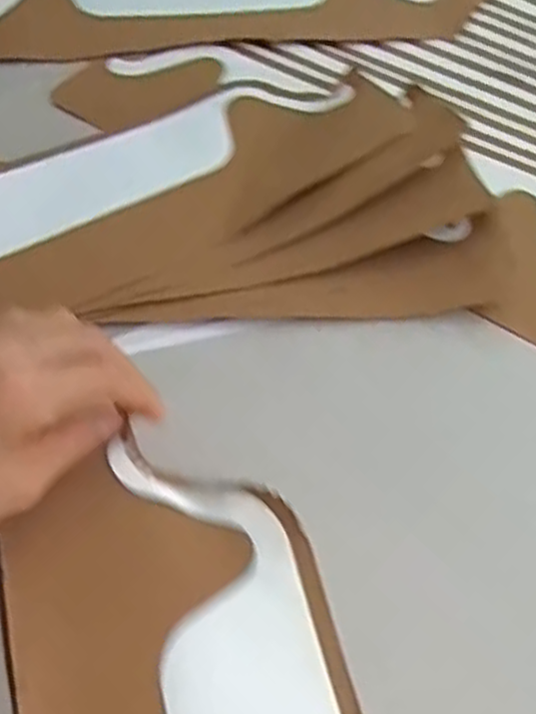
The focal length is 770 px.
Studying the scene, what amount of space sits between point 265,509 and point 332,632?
62 mm

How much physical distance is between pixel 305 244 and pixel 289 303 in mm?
42

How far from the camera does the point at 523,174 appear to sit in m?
0.50

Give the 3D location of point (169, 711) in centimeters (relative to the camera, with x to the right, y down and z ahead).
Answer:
(-4.0, 14.5, 31.0)

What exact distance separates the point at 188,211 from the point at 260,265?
6.0 cm

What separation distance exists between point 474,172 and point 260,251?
151 mm

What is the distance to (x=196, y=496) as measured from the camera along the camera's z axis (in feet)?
1.18

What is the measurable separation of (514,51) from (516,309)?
10.87 inches

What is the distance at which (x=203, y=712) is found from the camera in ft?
1.02

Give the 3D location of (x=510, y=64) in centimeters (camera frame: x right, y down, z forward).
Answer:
(18.7, -22.5, 60.1)

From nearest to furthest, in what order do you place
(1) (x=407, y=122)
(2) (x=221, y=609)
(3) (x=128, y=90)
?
(2) (x=221, y=609) < (1) (x=407, y=122) < (3) (x=128, y=90)

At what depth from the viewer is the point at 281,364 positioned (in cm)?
43.4

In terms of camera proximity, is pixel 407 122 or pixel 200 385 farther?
pixel 407 122

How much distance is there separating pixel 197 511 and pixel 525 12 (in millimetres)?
531

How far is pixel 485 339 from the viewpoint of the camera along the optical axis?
43.9 centimetres

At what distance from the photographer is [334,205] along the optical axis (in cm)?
47.7

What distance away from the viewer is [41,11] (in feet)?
2.12

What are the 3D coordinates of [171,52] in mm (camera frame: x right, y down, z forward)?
(-76, -239, 608)

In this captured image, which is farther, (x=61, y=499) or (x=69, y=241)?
(x=69, y=241)

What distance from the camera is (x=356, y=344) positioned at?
0.44m

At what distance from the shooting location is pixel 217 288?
45.2 cm

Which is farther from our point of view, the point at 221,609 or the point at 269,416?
the point at 269,416

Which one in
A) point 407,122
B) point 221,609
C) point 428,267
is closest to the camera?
point 221,609
